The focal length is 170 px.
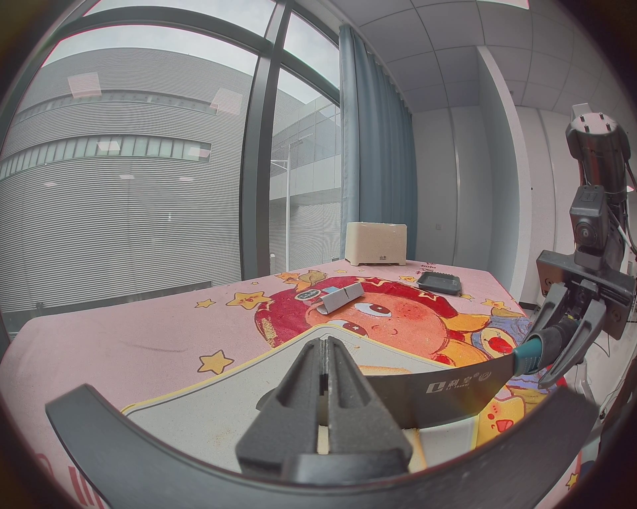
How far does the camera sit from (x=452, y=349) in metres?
0.160

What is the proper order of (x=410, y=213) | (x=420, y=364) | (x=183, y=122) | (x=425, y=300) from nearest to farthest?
(x=420, y=364)
(x=425, y=300)
(x=183, y=122)
(x=410, y=213)

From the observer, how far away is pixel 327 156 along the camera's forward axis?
1166 mm

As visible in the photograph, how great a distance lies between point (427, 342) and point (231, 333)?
0.822 feet

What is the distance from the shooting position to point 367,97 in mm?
974

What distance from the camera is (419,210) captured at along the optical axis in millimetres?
2411

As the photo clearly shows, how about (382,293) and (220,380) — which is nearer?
(220,380)

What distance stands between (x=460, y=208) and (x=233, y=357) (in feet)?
9.596

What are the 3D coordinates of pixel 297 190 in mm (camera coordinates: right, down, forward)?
(-125, -391, 1020)

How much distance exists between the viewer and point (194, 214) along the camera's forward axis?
63.6 cm

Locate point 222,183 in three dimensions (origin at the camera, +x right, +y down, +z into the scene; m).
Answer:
(-0.441, -0.328, 0.705)

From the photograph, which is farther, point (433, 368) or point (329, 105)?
point (329, 105)

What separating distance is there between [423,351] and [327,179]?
1.227 meters

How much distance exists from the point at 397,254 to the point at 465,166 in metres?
2.538

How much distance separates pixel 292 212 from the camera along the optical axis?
1.014 metres

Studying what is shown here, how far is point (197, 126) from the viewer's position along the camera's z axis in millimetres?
554

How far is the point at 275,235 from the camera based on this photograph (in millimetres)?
941

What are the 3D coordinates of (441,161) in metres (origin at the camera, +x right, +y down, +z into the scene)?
(1.860, -1.409, 2.068)

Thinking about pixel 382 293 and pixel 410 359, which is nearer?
pixel 410 359

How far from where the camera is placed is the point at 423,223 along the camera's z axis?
2.396 meters

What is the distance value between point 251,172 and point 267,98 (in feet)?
1.272

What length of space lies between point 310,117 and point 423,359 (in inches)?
53.72

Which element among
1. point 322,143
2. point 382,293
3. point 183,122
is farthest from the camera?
point 322,143
